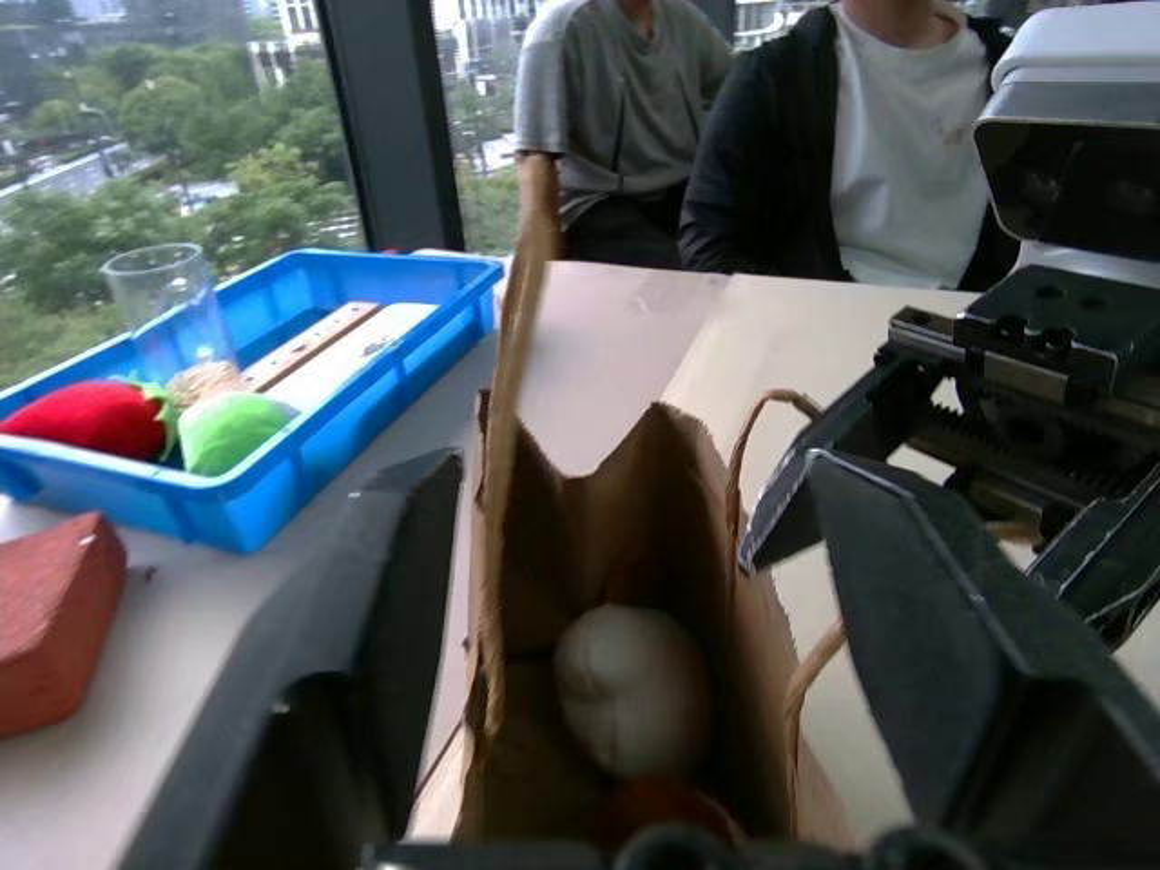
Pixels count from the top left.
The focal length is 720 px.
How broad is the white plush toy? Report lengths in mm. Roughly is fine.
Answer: I'd say 51 millimeters.
